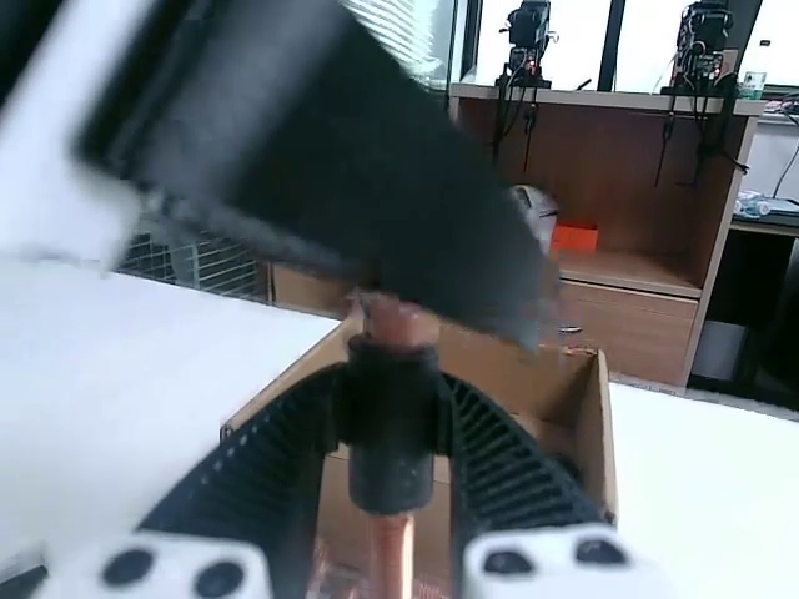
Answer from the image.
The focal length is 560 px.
Q1. Which direction, left or right, would a camera pan that heads toward the box @ (553,389)?
A1. Right

Q2. In normalised coordinates running from -1 at the right edge to +1 at the left edge, is the box @ (553,389)'s horizontal coordinate negative or positive?
A2. Negative

